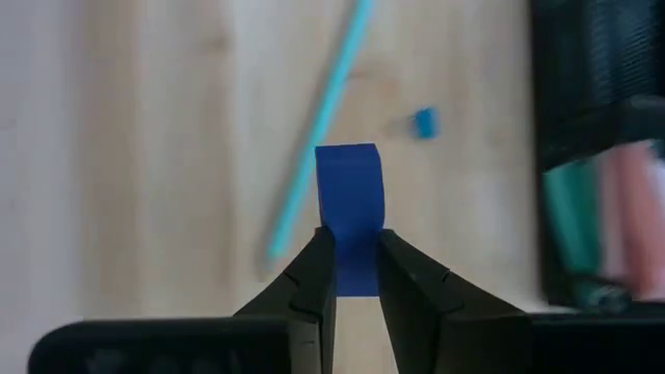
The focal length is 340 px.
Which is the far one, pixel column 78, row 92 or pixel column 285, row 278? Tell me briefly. pixel column 78, row 92
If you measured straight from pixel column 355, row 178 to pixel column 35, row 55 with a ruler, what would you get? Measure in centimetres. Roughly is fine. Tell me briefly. About 16 centimetres, straight-line.
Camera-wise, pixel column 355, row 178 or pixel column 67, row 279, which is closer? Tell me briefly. It's pixel column 355, row 178.
